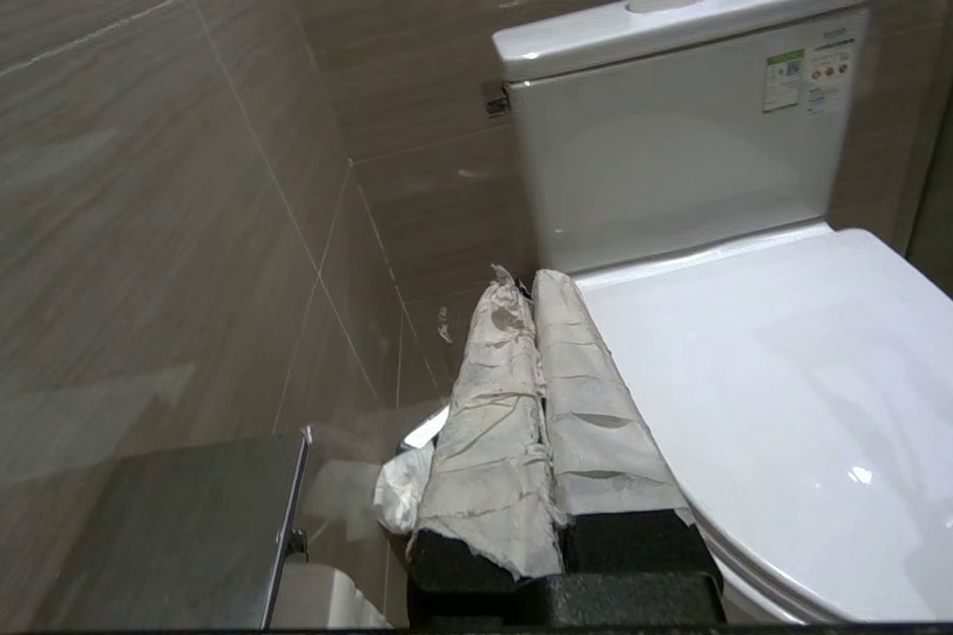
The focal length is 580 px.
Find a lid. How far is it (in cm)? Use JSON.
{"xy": [791, 398], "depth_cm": 55.4}
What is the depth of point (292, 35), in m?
0.765
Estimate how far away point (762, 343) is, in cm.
61.4
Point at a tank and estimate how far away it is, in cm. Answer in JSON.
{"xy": [667, 150], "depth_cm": 71.2}
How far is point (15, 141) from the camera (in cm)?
28.3
